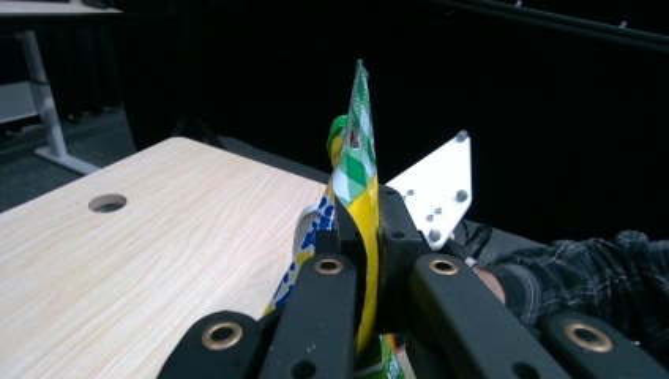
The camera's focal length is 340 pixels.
Let me know how far beyond the surface at (x=89, y=294) the surface at (x=130, y=206) sits along the viewing direction.
A: 245 mm
B: 786 mm
C: 136 mm
D: 439 mm

C: 136 mm

Let me know how far beyond the surface at (x=38, y=253) the surface at (x=60, y=117) sits along the viewing direction.
A: 486 mm
B: 1651 mm
C: 264 mm
D: 896 mm

B: 1651 mm

Let me know how far beyond the surface at (x=399, y=285) the surface at (x=605, y=29) sits along the viewing direction.
A: 2041 mm
B: 207 mm
C: 444 mm
D: 952 mm

D: 952 mm

Q: distance between the surface at (x=60, y=117) and the surface at (x=130, y=206)?
A: 3474 mm
B: 2112 mm

B: 2112 mm

Could you work out the distance between the surface at (x=399, y=285) and the surface at (x=212, y=183)?
A: 264 mm
B: 570 mm

B: 570 mm

distance from camera to the surface at (x=212, y=183)?
A: 406 mm
B: 602 mm

B: 602 mm

I'm wondering how far the surface at (x=89, y=294) is from the surface at (x=38, y=253).
A: 49 mm
B: 101 mm

B: 101 mm

